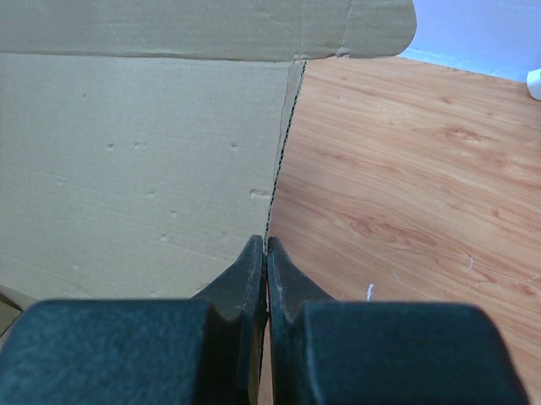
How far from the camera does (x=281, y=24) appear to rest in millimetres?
157

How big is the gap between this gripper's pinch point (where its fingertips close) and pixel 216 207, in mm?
51

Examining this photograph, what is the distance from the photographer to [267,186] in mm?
181

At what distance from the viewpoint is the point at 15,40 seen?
240mm

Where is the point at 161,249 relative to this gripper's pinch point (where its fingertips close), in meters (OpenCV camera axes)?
(-0.062, 0.012, 0.060)

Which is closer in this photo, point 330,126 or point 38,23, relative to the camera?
point 38,23

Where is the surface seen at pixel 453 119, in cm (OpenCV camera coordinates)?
(24.4, -10.7, 42.9)

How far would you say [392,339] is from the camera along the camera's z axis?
3.2cm

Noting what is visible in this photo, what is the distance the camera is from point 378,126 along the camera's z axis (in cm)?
43.4

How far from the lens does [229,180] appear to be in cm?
18.6

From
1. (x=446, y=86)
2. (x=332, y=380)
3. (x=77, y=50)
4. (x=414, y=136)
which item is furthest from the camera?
(x=446, y=86)

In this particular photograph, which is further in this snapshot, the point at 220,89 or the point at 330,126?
the point at 330,126

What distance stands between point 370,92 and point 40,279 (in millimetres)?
459

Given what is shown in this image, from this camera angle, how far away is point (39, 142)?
25.2cm

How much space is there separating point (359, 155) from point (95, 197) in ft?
0.970

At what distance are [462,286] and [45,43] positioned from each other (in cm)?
38.4

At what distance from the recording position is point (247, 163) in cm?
18.1

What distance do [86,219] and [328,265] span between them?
21.0 cm

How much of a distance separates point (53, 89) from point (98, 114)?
51 mm

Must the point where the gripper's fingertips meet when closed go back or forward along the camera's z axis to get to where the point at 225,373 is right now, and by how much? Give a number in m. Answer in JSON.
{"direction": "back", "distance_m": 0.100}

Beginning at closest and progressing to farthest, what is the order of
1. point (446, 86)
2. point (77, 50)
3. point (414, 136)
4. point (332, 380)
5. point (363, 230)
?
point (332, 380) → point (77, 50) → point (363, 230) → point (414, 136) → point (446, 86)

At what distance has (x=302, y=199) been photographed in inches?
14.50

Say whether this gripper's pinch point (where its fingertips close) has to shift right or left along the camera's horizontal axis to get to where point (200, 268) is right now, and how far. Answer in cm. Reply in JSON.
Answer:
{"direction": "left", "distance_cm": 3.5}

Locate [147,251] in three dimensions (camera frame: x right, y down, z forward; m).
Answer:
(-0.078, 0.033, 0.213)

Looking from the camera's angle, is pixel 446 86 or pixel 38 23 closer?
pixel 38 23

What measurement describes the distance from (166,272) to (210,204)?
5.7cm

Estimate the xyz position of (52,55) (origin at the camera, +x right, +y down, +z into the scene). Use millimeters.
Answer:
(-152, -103, 230)
